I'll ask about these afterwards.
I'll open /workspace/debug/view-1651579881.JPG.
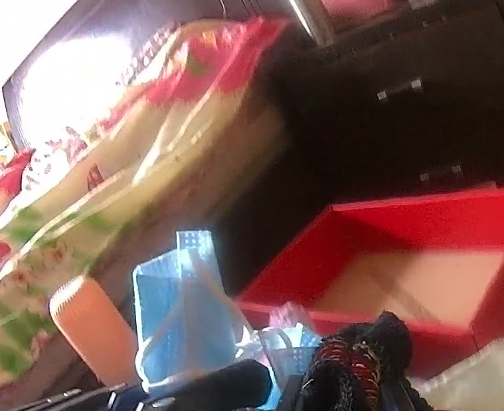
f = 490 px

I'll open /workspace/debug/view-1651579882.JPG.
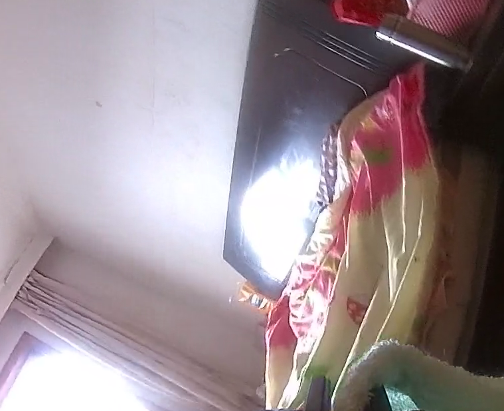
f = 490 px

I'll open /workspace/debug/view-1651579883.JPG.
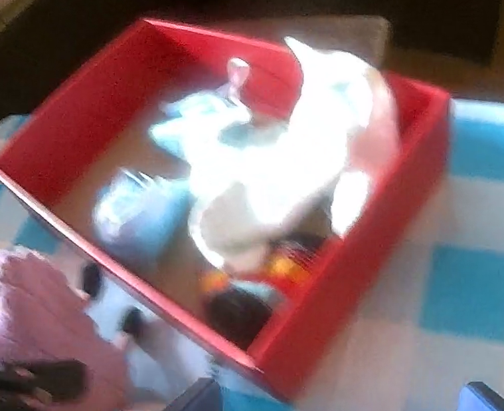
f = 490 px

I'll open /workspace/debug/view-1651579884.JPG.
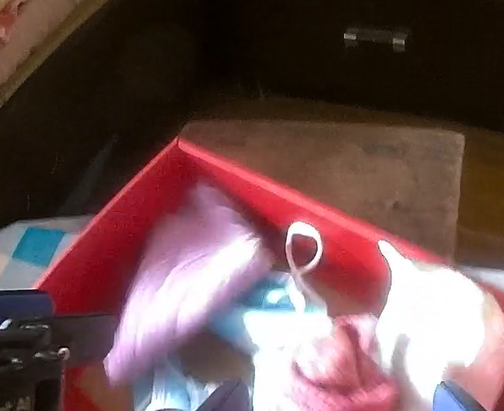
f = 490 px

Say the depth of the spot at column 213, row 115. About 33.8 inches.
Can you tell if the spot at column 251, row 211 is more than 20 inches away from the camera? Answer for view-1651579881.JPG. Yep.
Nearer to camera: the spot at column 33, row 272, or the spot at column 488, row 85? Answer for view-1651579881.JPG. The spot at column 33, row 272.
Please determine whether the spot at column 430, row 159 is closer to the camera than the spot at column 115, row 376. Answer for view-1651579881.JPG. Nope.
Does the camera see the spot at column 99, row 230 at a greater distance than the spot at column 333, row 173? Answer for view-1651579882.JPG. Yep.
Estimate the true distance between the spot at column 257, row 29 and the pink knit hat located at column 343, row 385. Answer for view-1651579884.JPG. About 25.0 inches.
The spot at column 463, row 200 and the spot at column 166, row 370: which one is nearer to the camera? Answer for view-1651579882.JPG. The spot at column 463, row 200.
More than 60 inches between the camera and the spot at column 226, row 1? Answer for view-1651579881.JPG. Nope.
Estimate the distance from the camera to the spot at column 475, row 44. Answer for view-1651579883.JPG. About 27.5 inches.
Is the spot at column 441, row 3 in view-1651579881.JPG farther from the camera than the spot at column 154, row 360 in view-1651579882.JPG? Nope.
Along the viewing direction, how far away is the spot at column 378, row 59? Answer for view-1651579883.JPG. About 16.7 inches.
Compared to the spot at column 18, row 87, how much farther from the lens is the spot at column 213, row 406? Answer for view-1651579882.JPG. About 25.0 inches.
